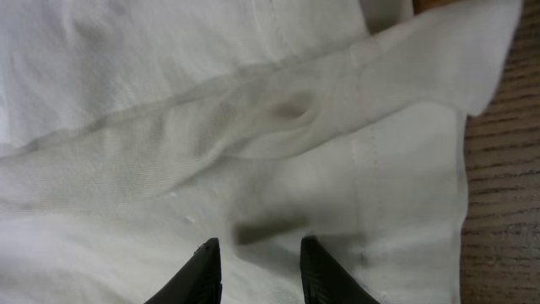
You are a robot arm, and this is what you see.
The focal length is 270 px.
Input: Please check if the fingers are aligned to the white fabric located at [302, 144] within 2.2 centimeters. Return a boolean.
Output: False
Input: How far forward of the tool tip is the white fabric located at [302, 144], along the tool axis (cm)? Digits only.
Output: 0.5
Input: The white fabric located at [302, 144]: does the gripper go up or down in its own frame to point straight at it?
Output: up
